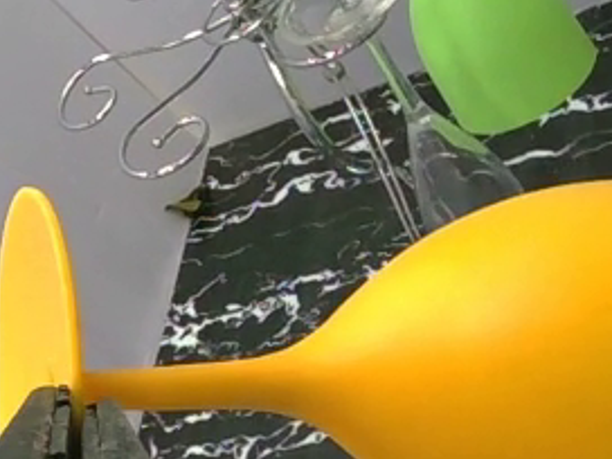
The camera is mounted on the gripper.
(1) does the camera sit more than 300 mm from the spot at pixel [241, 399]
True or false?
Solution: false
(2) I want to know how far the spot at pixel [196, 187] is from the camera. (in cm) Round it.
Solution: about 107 cm
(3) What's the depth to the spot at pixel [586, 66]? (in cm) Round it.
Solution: about 59 cm
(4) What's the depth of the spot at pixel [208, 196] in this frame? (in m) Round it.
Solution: about 1.05 m
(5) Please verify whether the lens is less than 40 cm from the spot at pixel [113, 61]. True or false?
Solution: false
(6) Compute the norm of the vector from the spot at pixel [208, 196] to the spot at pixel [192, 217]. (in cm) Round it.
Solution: about 3 cm
